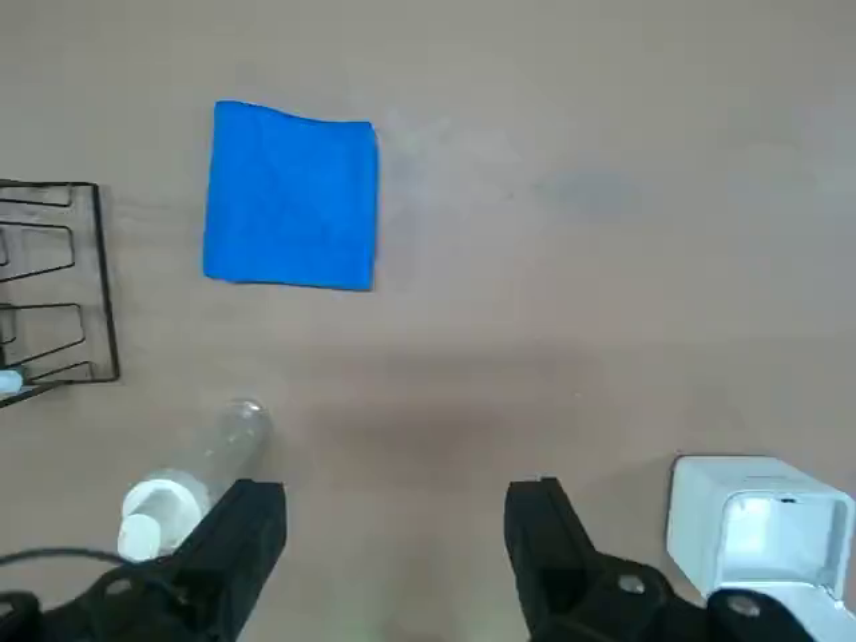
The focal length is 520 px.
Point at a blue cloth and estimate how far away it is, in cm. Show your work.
Location: (292, 181)
Edges: (209, 189), (376, 203)
Apparent size = sqrt((376 - 209)^2 + (203 - 189)^2) = 168 px
True size: about 17.9 cm
Depth = focal length * true size / apparent size = 520 * 17.9 / 168 = 55.4 cm
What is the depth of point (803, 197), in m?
0.624
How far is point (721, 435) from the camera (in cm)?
66.3
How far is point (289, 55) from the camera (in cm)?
57.2
